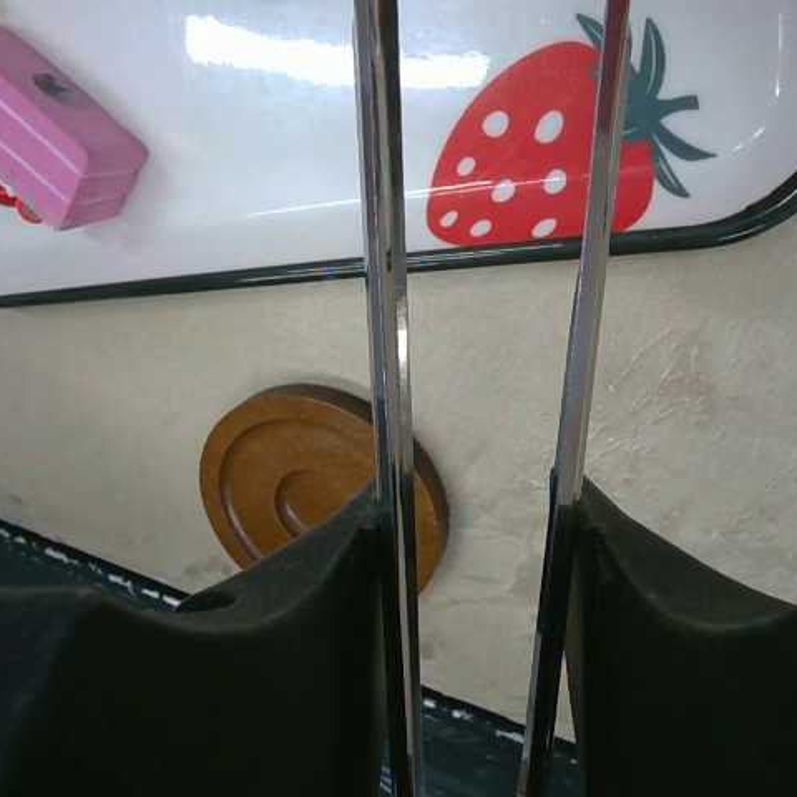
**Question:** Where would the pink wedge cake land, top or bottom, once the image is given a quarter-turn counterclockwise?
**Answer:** bottom

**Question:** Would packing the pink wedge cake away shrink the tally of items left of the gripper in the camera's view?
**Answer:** yes

